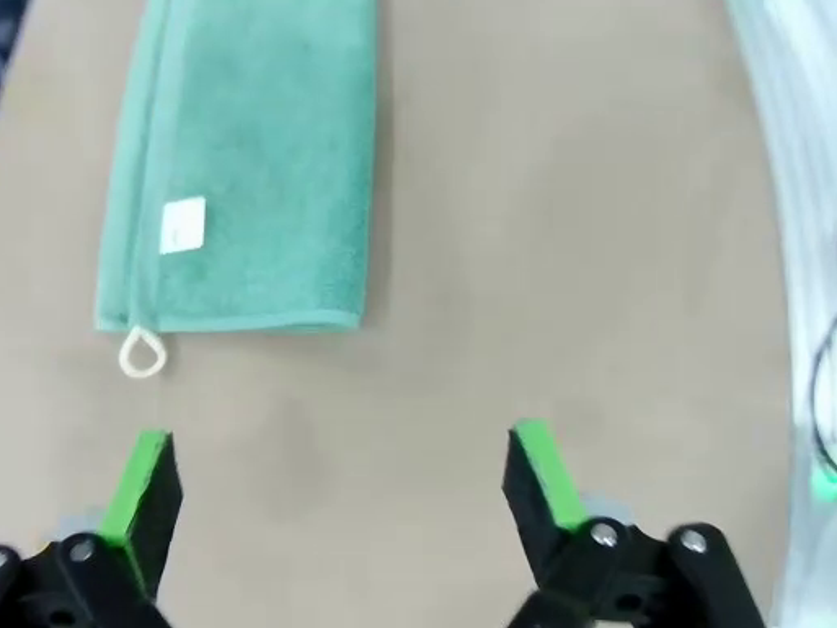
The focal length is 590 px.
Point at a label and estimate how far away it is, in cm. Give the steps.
Pixel: (185, 224)
Edge pixels: (182, 199), (182, 252)
Span in pixels = 252 - 199 = 53 px
Actual span: about 3.5 cm
Depth = focal length * actual span / span in pixels = 590 * 3.5 / 53 = 39.0 cm
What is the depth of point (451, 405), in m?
0.336
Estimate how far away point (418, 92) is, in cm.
38.1
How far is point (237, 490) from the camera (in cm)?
33.6
